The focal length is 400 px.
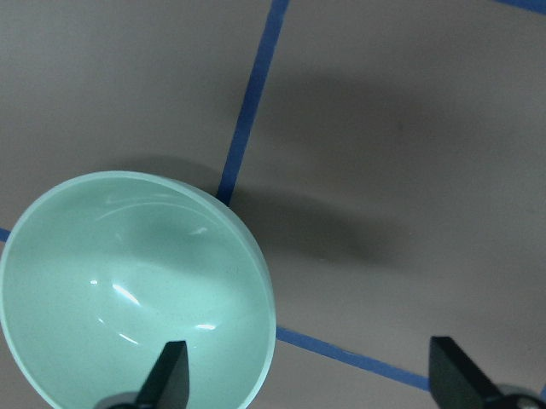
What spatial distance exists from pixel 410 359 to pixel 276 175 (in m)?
0.145

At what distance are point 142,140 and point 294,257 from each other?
0.399 feet

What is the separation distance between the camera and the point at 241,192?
24.7 cm

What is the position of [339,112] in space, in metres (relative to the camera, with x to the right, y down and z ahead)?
(0.038, -0.054, 0.230)

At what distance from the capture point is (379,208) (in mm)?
237

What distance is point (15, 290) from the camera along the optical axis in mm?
209

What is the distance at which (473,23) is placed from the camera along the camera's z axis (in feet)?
0.696

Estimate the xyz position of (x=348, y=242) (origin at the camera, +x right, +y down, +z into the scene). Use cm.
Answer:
(4.5, 2.2, 24.4)

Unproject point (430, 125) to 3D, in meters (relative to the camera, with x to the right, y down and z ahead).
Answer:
(0.088, -0.046, 0.225)

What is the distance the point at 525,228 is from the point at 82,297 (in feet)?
0.875

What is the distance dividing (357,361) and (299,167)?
13.2 centimetres

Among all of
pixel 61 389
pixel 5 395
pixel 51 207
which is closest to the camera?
pixel 51 207

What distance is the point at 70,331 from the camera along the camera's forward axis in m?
0.233

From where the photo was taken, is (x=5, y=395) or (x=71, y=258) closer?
(x=71, y=258)

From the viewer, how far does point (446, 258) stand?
0.237 m

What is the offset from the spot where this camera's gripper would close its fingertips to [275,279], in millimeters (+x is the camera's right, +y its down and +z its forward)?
(-12, -10, 95)

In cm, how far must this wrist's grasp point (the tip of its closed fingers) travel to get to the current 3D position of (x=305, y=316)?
9.8

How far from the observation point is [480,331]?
24.2 cm

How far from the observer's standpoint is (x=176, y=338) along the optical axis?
256 mm

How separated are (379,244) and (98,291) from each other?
0.178 metres

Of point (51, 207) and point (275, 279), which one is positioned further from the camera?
point (275, 279)

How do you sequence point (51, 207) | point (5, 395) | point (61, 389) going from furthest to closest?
point (5, 395) → point (61, 389) → point (51, 207)

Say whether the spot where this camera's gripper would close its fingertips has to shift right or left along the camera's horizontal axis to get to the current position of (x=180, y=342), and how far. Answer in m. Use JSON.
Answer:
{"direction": "left", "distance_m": 0.046}

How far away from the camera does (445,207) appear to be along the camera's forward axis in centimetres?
23.2

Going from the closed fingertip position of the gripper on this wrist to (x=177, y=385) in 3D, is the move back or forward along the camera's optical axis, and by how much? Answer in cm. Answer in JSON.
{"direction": "back", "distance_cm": 3.1}

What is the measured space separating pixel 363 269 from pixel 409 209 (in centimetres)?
4.7
